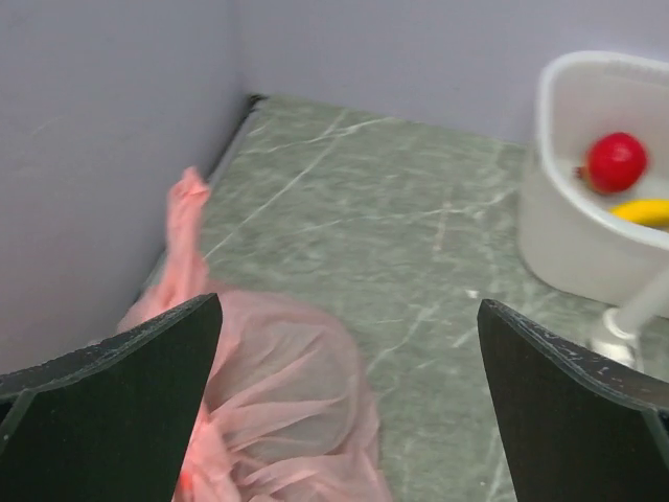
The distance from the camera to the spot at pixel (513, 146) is 0.628 m.
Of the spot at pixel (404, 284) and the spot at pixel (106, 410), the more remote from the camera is the spot at pixel (404, 284).
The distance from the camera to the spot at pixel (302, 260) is 0.506 m.
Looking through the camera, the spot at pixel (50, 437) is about 0.074 m away.
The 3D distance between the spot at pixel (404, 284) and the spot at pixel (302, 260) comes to 0.115 m.
